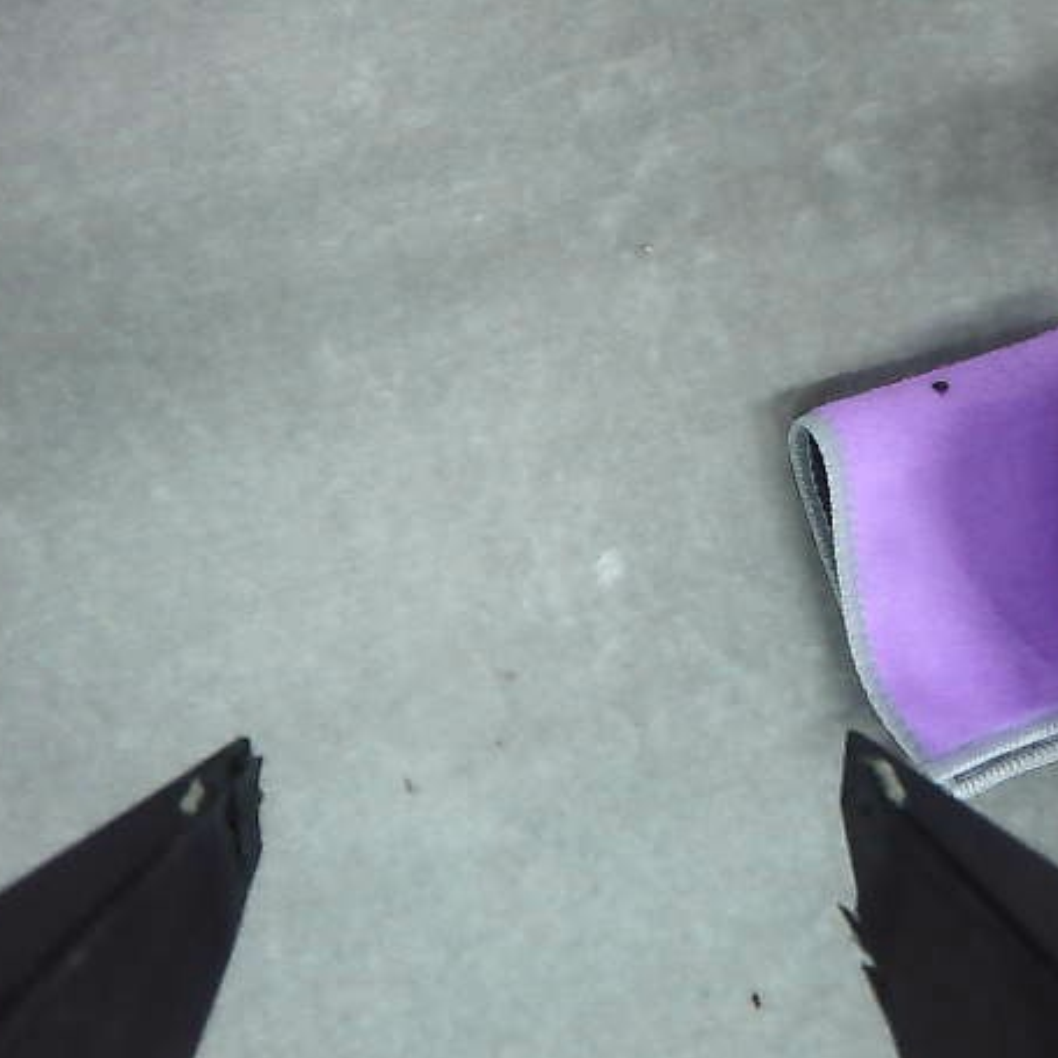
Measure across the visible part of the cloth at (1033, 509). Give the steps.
True size ≈ 13.0 cm
Edges: (1025, 343), (1047, 761)
Apparent size = √((1047 - 1025)² + (761 - 343)²) = 419 px
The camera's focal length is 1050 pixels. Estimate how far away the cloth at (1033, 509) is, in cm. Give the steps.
Depth = focal length × true size / apparent size = 1050 × 13.0 / 419 = 32.6 cm
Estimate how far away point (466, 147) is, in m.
0.31
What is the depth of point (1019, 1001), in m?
0.09
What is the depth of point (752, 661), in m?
0.33
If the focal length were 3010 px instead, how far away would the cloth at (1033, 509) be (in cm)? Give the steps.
Depth = focal length × true size / apparent size = 3010 × 13.0 / 419 = 93.4 cm
